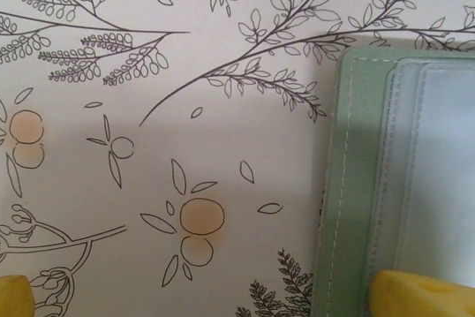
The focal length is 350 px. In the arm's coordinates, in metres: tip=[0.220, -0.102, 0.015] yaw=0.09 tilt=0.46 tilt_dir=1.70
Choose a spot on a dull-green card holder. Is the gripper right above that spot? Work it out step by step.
Dull-green card holder: pixel (381, 82)
Spot straight below the gripper: (202, 281)
Gap right in the picture ≈ 0.045 m
Gap up in the picture ≈ 0.054 m
Picture right, in the arm's axes = (cos(yaw), sin(yaw)) = (cos(0.09), sin(0.09)) = (0.996, 0.090)
Picture up, in the arm's axes = (-sin(yaw), cos(yaw)) = (-0.090, 0.996)
Move = gap right · picture right + gap up · picture up = 0.045 · (0.996, 0.090) + 0.054 · (-0.090, 0.996) = (0.040, 0.058) m
New position = tip + move = (0.220, -0.102) + (0.040, 0.058) = (0.260, -0.044) m
Length of the move = √(0.040² + 0.058²) = 0.070 m
Lined up (within 0.02 m)? 0.070 ≥ 0.02, so no
